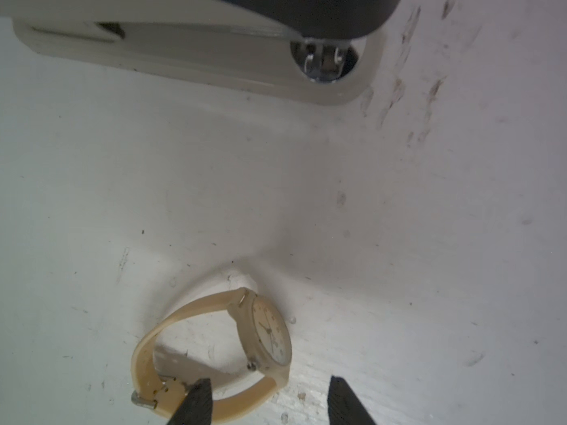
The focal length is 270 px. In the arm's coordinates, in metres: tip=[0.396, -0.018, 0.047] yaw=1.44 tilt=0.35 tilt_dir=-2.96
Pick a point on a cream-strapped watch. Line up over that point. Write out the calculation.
Cream-strapped watch: pixel (263, 334)
Going straight down, the gripper lands at: (273, 377)
Offset right in the image ≈ -0.005 m
Offset up in the image ≈ 0.013 m
Image right, in the arm's axes = (cos(yaw), sin(yaw)) = (cos(1.44), sin(1.44)) = (0.130, 0.991)
Image up, in the arm's axes = (-sin(yaw), cos(yaw)) = (-0.991, 0.130)
Move = offset right × image right + offset up × image up = -0.005 × (0.130, 0.991) + 0.013 × (-0.991, 0.130) = (-0.014, -0.003) m
Target = tip + move = (0.396, -0.018) + (-0.014, -0.003) = (0.382, -0.021) m
Distance to move = √((-0.014)² + (-0.003)²) = 0.014 m
Lined up to begin with (within 0.02 m)? 0.014 < 0.02, so yes
